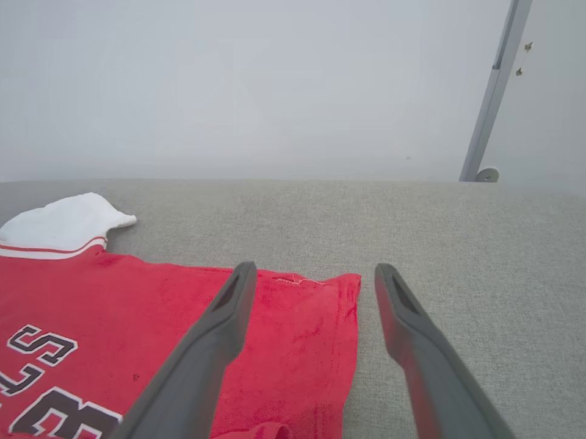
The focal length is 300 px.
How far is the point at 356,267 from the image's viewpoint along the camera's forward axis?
0.284 m

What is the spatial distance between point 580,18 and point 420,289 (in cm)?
56.1

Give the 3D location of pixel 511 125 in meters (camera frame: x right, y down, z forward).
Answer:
(0.427, -0.185, 0.556)

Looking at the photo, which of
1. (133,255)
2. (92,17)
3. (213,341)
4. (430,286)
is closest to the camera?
(213,341)

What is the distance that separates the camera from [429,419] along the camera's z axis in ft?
0.199

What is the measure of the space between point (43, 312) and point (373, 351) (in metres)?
0.296

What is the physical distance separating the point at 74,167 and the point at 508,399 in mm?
799

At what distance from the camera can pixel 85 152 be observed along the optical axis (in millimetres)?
628

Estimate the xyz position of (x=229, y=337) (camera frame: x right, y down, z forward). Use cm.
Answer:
(-1.7, 3.2, 8.2)

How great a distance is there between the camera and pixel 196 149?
59.4 cm

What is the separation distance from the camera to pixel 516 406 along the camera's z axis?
188 millimetres

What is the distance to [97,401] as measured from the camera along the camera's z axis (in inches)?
8.57

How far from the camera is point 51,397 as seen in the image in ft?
0.733

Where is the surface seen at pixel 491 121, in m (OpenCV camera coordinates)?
(0.366, -0.183, 0.530)

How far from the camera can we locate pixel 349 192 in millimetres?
393

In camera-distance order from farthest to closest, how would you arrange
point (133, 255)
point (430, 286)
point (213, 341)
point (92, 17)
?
point (92, 17)
point (133, 255)
point (430, 286)
point (213, 341)

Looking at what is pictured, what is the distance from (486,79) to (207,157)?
0.508 metres

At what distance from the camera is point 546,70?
491 mm

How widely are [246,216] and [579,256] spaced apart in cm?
35.5

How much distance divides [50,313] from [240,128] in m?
0.395

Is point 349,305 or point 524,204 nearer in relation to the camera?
point 349,305

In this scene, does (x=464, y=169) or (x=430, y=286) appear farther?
(x=464, y=169)

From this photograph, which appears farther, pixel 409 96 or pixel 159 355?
pixel 409 96
